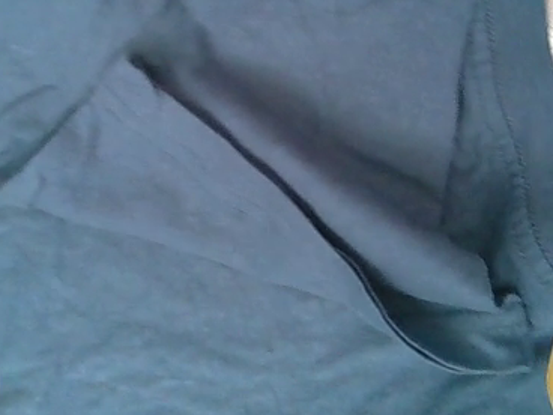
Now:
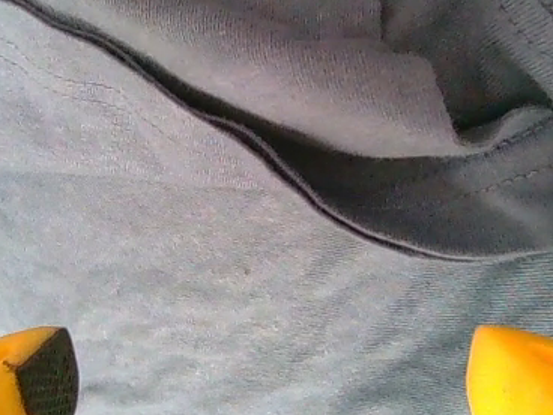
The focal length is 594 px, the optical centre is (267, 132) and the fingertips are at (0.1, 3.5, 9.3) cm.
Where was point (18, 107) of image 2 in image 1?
[166, 193]
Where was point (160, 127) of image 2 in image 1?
[291, 243]
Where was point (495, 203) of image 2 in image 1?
[475, 340]
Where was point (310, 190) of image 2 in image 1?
[384, 308]
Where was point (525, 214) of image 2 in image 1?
[493, 350]
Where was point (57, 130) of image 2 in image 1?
[191, 218]
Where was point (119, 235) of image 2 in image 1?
[169, 300]
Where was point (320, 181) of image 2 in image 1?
[386, 304]
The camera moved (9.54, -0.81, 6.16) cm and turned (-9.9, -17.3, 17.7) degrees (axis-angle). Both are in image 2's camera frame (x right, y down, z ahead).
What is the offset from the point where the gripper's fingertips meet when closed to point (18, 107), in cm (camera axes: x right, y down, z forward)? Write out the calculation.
In image 1: (166, 193)
Lens distortion: small
Without the rotation = (166, 193) rotated by (9.9, 17.3, -17.7) degrees = (352, 91)
Disparity in x = 352 − 18 = 334 px
Pixels from centre = 352 − 267 = 85 px
Depth = (focal length × move right − pixels from centre × move ahead) ÷ disparity = (594 × 9.54 − 85 × 6.16) ÷ 334 = (5666.76 − 523.6) ÷ 334 = 5143.16 ÷ 334 = 15.4 cm
Right of the camera = (x − centre x) × depth ÷ focal length = (18 − 267) × 15.4 ÷ 594 = -6.5 cm
Down from the camera = (y − centre y) × depth ÷ focal length = (107 − 132) × 15.4 ÷ 594 = -0.6 cm
Offset = (right, down, depth) − fingertips = (-6.5, -0.6, 15.4) − (0.1, 3.5, 9.3) = (-6.6, -4.1, 6.1) cm
Between the fingers? no
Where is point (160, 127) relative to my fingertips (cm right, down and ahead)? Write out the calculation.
In image 1: (291, 243)
Lens distortion: small
Without the rotation = (291, 243) rotated by (9.9, 17.3, -17.7) degrees = (493, 102)
Disparity in x = 493 − 160 = 333 px
Pixels from centre = 493 − 267 = 226 px
Depth = (focal length × move right − pixels from centre × move ahead) ÷ disparity = (594 × 9.54 − 226 × 6.16) ÷ 333 = (5666.76 − 1392.16) ÷ 333 = 4274.6 ÷ 333 = 12.8 cm
Right of the camera = (x − centre x) × depth ÷ focal length = (160 − 267) × 12.8 ÷ 594 = -2.3 cm
Down from the camera = (y − centre y) × depth ÷ focal length = (127 − 132) × 12.8 ÷ 594 = -0.1 cm
Offset = (right, down, depth) − fingertips = (-2.3, -0.1, 12.8) − (0.1, 3.5, 9.3) = (-2.4, -3.6, 3.5) cm
Between the fingers? no
